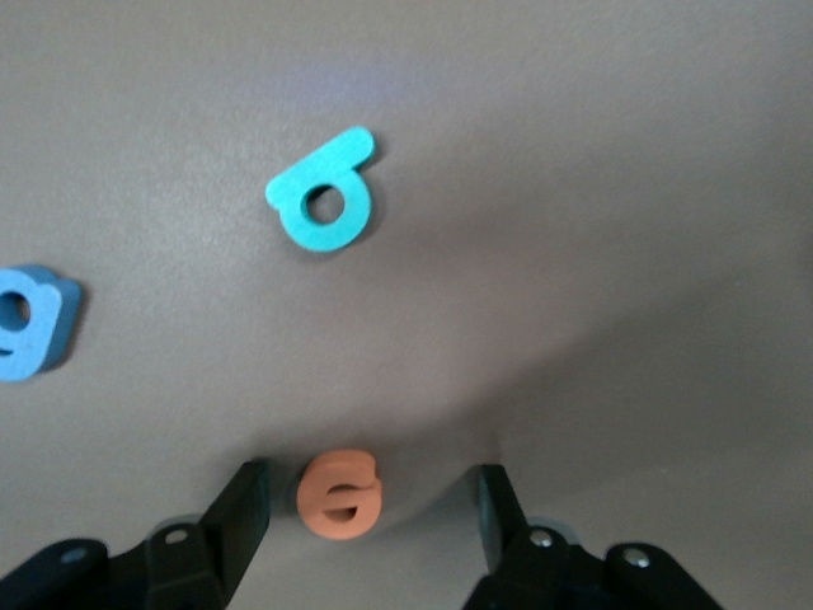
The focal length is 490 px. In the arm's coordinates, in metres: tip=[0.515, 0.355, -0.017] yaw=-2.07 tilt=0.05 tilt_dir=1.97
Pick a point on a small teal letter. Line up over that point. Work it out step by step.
Small teal letter: pixel (332, 164)
Where the gripper would land: (377, 486)
Error right in the image ≈ -0.008 m
Error up in the image ≈ 0.102 m
Image right, in the arm's axes = (cos(yaw), sin(yaw)) = (cos(-2.07), sin(-2.07)) = (-0.479, -0.878)
Image up, in the arm's axes = (-sin(yaw), cos(yaw)) = (0.878, -0.479)
Move = error right * image right + error up * image up = -0.008 * (-0.479, -0.878) + 0.102 * (0.878, -0.479) = (0.093, -0.042) m
New position = tip + move = (0.515, 0.355) + (0.093, -0.042) = (0.608, 0.313) m
Distance to move = sqrt(0.093^2 + (-0.042)^2) = 0.102 m
Lined up to begin with (within 0.02 m)? 0.102 >= 0.02, so no
